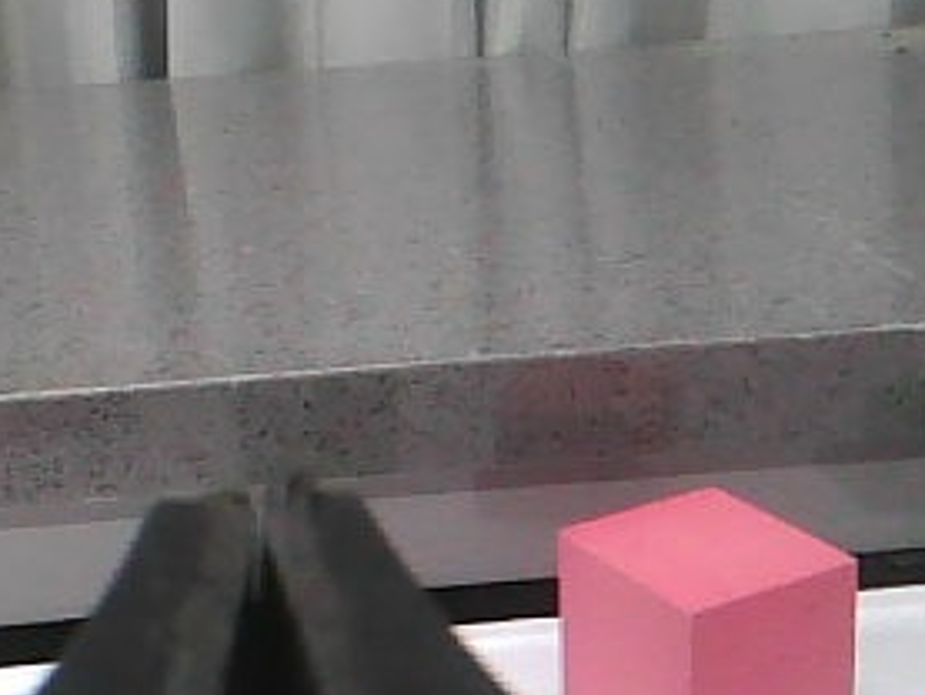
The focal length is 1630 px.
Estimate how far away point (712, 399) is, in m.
0.542
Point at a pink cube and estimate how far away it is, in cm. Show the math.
Pixel: (706, 613)
Edge pixels: (562, 643), (853, 643)
Size in pixels = 853 − 562 = 291 px
Actual size ≈ 8.3 cm
Distance = focal length × actual size / size in pixels = 1630 × 8.3 / 291 = 46.5 cm
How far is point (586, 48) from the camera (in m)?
1.163
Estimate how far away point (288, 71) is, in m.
1.145
